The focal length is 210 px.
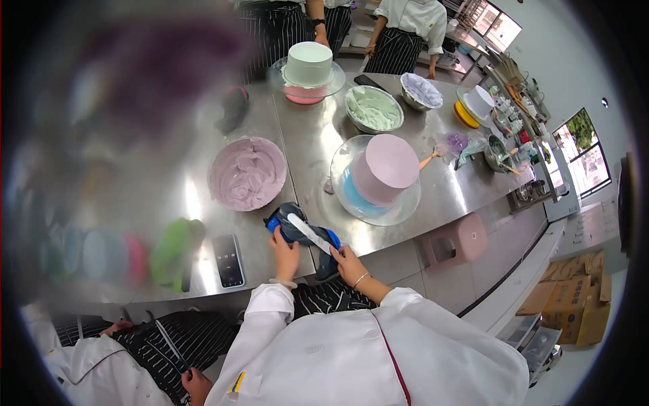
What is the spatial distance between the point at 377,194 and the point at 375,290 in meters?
0.267

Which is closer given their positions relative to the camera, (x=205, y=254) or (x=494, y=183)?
(x=205, y=254)

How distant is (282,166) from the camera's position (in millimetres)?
576

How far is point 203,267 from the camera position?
0.524 m

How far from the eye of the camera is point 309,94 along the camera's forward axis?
666 mm

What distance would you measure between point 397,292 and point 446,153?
2.276 feet

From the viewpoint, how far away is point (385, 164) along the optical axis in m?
0.493

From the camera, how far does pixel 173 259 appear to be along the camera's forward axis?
517mm

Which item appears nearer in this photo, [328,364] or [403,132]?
[328,364]

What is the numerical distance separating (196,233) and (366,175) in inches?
21.21

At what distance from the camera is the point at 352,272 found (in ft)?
1.705

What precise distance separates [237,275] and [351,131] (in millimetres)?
669

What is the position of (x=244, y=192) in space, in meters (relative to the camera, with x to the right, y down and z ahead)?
(-0.226, -0.040, 0.606)

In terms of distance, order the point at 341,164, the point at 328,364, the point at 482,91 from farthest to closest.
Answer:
the point at 482,91, the point at 341,164, the point at 328,364

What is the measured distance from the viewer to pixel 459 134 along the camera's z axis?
2.747 feet

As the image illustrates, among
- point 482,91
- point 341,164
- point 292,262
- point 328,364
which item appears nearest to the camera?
point 328,364

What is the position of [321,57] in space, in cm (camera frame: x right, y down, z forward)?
(1.0, -50.9, 58.5)

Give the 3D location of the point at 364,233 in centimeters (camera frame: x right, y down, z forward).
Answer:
(14.4, 8.7, 64.0)

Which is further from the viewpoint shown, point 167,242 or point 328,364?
point 167,242

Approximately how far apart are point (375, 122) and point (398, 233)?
17.45 inches

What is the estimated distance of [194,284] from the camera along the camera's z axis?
1.674 feet

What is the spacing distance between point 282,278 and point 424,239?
1.237 meters

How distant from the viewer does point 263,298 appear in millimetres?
398
